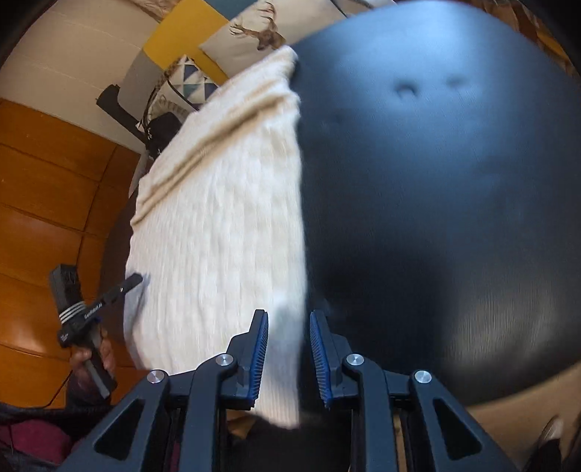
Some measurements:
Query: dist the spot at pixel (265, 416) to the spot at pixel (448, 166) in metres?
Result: 0.238 m
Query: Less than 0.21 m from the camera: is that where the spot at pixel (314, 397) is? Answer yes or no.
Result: yes
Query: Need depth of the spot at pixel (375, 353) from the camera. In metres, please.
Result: 0.119 m
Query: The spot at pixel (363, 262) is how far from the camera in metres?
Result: 0.145 m
